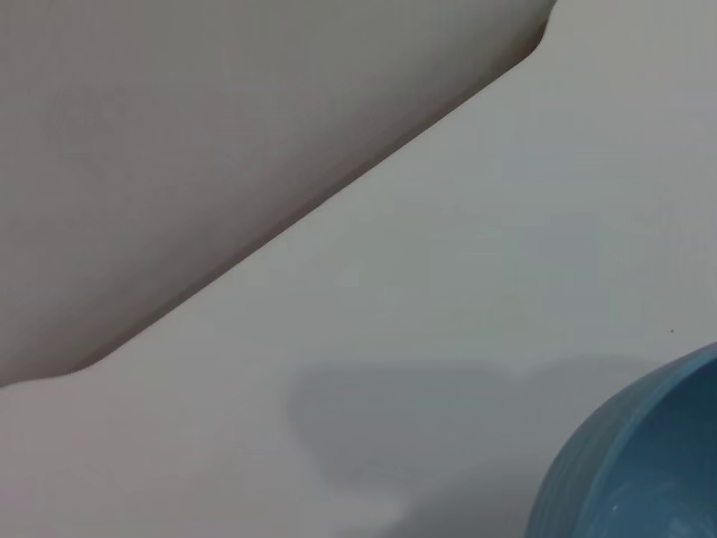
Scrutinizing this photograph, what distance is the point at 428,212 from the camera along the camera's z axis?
1.200 ft

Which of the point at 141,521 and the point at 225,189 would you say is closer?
the point at 141,521

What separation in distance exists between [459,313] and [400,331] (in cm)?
3.0

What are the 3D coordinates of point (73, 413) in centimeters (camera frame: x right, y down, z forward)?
(-13.5, 6.9, 33.6)

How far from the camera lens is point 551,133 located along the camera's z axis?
1.248ft

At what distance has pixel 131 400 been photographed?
33.4 cm

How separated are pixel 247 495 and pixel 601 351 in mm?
170

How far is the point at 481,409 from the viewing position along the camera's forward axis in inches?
11.94

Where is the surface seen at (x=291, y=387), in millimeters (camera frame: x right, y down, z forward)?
(-28, 55, 324)

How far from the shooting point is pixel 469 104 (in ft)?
1.316

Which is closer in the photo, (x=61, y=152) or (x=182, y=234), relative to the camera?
(x=61, y=152)

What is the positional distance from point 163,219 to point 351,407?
0.468ft

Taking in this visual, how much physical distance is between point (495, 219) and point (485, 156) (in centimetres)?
4.4

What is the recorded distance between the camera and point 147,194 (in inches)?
13.56

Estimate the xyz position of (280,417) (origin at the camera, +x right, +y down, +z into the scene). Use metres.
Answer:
(-0.033, 0.068, 0.317)

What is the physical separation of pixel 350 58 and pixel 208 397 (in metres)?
0.190

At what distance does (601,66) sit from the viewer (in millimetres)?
401

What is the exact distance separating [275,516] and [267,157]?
0.188 meters

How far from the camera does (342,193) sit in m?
0.383

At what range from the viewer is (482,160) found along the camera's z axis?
379mm

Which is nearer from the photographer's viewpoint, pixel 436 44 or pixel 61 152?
pixel 61 152
